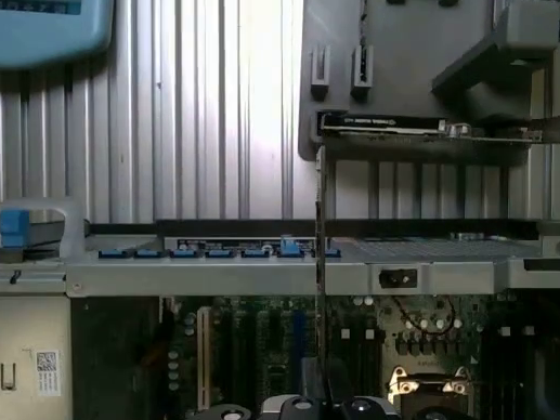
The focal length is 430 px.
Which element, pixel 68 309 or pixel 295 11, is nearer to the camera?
pixel 68 309

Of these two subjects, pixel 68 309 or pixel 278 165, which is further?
pixel 278 165

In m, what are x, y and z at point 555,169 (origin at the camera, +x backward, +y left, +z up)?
(-0.387, -0.255, 0.038)

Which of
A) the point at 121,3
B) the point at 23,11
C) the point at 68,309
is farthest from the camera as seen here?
the point at 121,3

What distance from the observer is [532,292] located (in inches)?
14.53

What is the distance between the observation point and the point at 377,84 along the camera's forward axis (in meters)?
0.378

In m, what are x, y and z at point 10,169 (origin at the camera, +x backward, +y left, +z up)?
(-0.394, 0.248, 0.037)

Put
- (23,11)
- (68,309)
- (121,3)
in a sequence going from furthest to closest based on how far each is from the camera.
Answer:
(121,3) > (23,11) > (68,309)

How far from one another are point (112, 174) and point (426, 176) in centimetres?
28.9

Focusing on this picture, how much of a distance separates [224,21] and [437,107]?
0.208 m

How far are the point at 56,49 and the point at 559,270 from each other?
1.303ft

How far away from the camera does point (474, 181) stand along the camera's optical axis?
1.281ft

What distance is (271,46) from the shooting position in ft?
1.273

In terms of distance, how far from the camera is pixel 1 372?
0.228m

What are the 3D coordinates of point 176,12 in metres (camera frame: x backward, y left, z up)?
(-0.388, 0.094, 0.180)

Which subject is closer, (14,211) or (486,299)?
(14,211)

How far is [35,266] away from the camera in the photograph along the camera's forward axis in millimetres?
228

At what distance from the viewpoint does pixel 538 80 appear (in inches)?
15.22

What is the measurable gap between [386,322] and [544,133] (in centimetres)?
19.5

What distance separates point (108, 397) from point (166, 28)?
1.012 feet

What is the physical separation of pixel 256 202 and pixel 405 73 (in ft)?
0.583

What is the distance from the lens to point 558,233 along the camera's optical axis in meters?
0.304

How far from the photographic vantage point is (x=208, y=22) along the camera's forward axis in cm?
38.8
